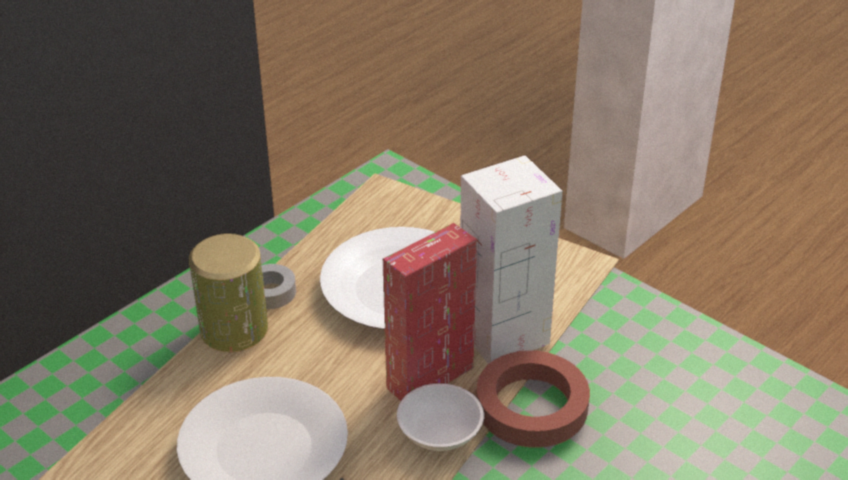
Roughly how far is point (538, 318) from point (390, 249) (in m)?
0.230

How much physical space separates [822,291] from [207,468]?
1758mm

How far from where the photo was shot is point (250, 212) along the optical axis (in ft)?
6.271

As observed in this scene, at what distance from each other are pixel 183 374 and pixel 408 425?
0.253 m

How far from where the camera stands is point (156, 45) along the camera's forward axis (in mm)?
1631

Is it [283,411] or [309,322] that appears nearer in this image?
[283,411]

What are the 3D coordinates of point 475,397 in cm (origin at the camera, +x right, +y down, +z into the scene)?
(5.2, 15.8, 125.3)

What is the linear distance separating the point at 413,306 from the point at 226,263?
8.52 inches

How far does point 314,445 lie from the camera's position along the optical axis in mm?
1230

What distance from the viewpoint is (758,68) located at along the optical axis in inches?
131.15

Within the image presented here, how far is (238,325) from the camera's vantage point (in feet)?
4.320

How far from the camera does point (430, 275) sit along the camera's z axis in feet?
3.918

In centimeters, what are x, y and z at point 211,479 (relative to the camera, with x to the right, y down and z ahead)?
(-20.2, 22.8, 118.6)

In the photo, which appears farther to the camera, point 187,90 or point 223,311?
point 187,90

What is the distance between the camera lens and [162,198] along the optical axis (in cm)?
175.7

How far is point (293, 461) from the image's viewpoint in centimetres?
121.6

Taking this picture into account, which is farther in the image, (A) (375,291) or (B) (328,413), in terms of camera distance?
(A) (375,291)
